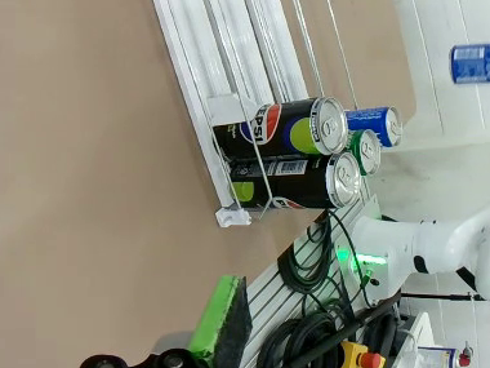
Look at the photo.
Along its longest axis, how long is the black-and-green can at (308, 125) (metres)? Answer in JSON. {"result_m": 0.139}
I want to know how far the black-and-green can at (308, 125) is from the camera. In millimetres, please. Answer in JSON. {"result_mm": 419}
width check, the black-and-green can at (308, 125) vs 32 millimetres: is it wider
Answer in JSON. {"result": true}
